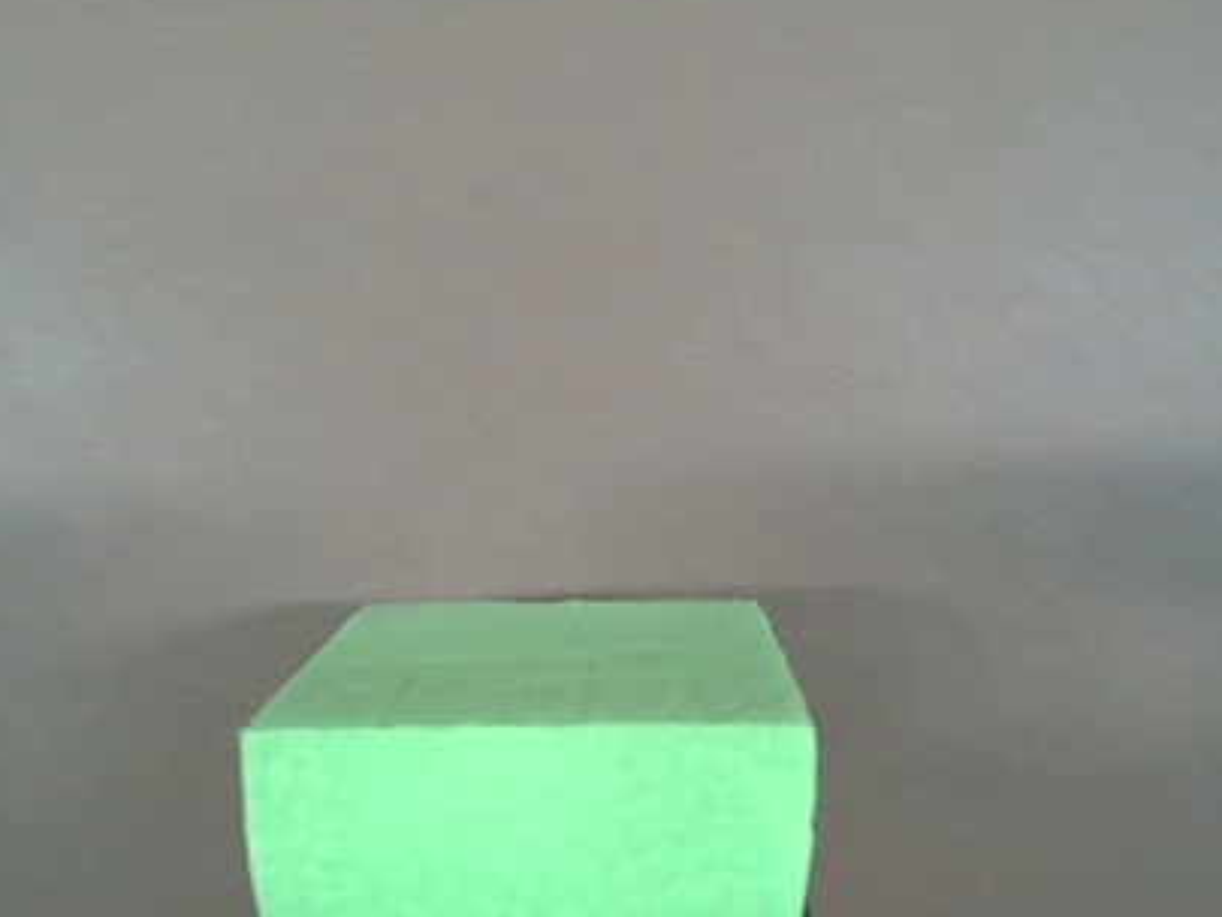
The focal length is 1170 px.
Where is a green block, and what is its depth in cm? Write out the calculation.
Location: (547, 797)
Edges: (246, 803), (813, 797)
Apparent size = sqrt((813 - 246)^2 + (803 - 797)^2) = 567 px
Actual size ≈ 6.0 cm
Distance = focal length * actual size / apparent size = 1170 * 6.0 / 567 = 12.4 cm
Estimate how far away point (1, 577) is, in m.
0.21
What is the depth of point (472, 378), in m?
0.22
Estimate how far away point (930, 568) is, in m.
0.22
